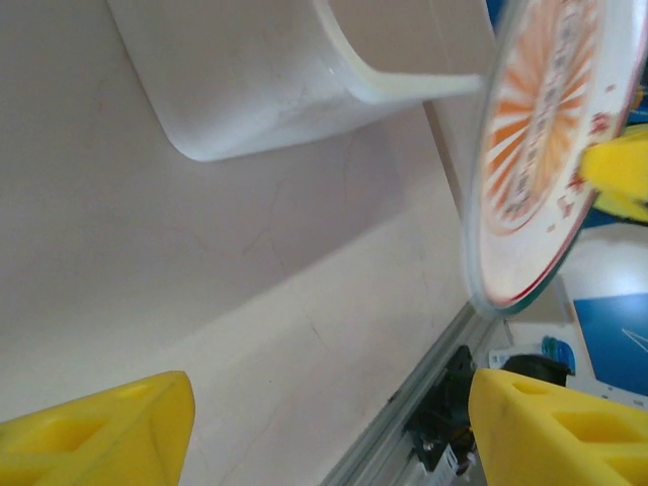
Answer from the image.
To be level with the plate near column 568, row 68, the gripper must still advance 12.7 centimeters.
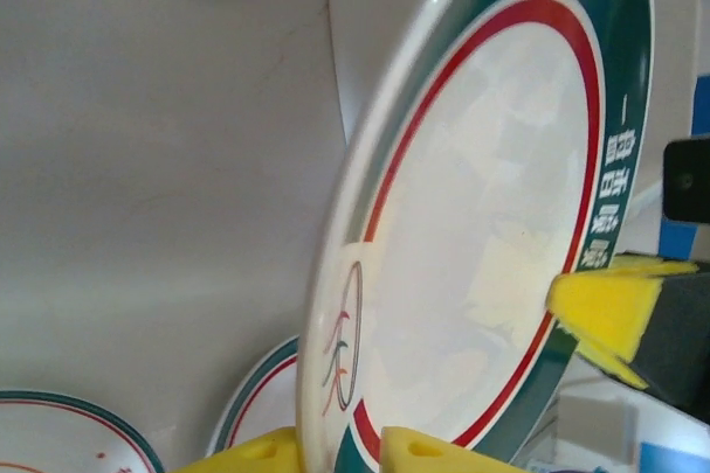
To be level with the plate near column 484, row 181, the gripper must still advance 7.4 centimeters.
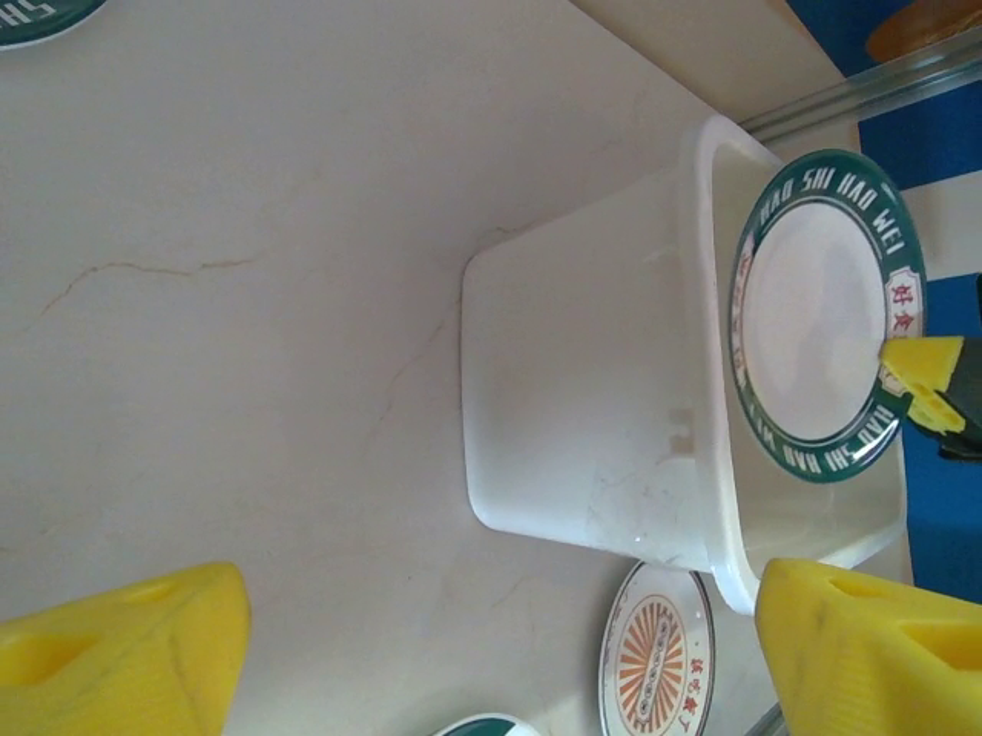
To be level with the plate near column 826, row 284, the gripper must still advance 26.5 centimeters.
